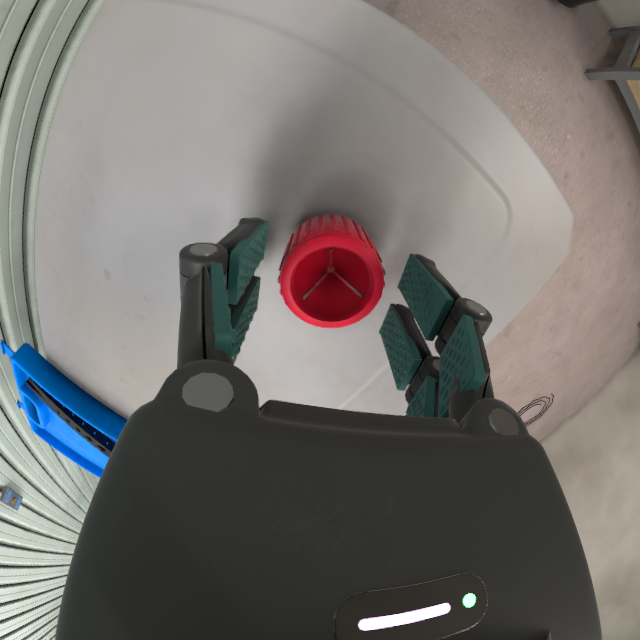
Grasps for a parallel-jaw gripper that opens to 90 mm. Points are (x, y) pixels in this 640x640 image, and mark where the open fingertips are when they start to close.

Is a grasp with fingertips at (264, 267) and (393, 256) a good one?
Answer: Yes

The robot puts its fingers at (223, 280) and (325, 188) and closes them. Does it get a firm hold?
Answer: No

